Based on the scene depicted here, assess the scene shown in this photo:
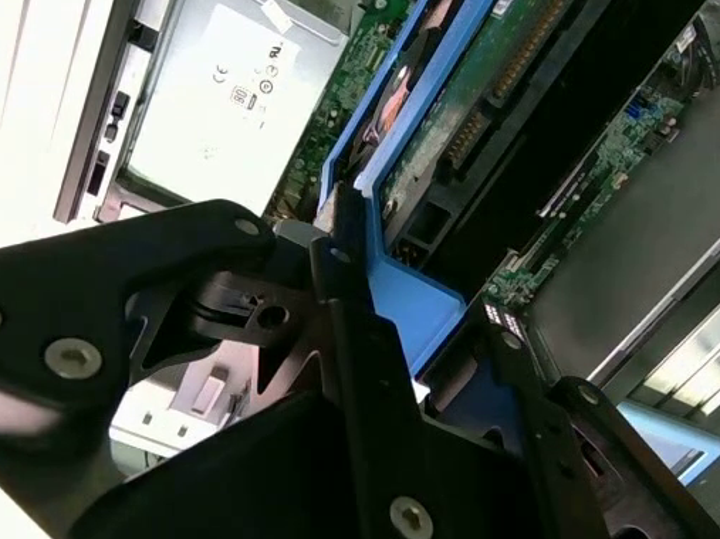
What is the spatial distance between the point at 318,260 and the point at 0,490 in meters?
0.065

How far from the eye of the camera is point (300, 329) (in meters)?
0.109

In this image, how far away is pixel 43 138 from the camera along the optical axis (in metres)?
0.282

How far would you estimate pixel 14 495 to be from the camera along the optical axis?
6.0 cm

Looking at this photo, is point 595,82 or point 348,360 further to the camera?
point 595,82

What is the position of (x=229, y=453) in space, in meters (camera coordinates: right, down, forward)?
(-0.016, 0.023, 0.069)

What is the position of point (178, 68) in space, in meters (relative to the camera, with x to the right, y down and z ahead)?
(-0.089, -0.099, 0.278)

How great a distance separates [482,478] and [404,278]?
0.054 metres

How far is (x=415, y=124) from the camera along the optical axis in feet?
0.503

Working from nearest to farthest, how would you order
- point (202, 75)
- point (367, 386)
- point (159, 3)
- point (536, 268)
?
point (367, 386) < point (159, 3) < point (202, 75) < point (536, 268)

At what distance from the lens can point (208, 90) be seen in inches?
11.14

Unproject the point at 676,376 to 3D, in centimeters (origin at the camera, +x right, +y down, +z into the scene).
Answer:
(32.6, 11.1, 57.5)

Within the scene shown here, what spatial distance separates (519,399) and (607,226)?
0.396m

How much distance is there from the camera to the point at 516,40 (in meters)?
0.121

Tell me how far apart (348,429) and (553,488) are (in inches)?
1.27

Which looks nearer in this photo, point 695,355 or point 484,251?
point 484,251

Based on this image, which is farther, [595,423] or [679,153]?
[679,153]

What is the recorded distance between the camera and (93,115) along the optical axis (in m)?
0.276

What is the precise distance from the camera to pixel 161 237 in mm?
93

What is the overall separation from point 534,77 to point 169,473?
0.345 feet

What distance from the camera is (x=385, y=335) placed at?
0.093m

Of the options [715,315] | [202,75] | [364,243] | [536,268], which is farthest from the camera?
[715,315]
